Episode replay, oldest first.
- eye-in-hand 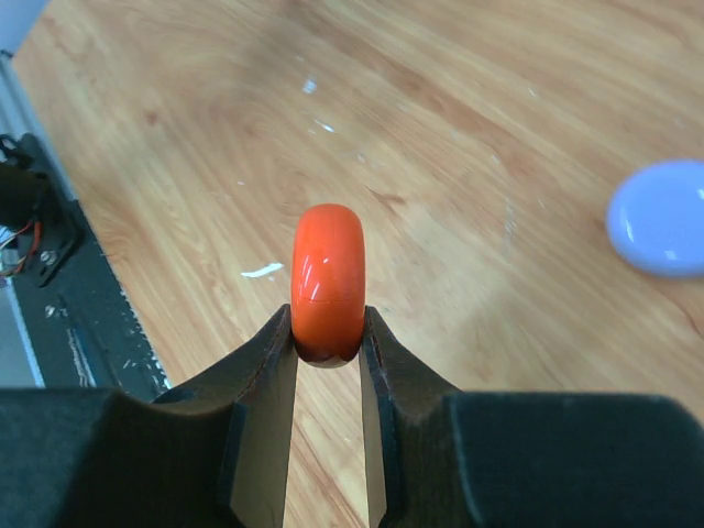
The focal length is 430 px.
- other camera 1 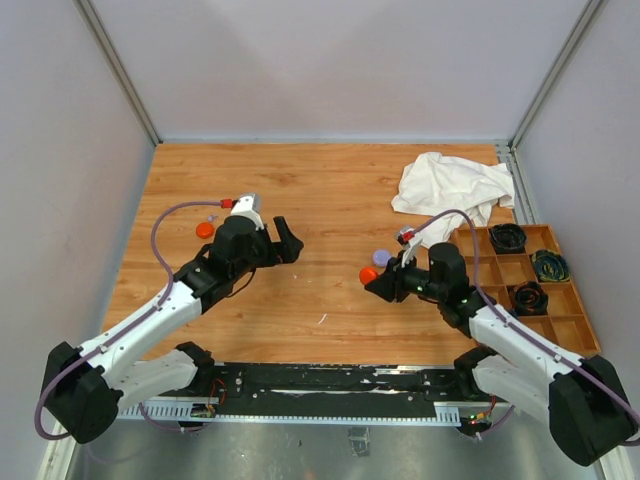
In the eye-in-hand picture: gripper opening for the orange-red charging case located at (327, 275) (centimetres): 2.0
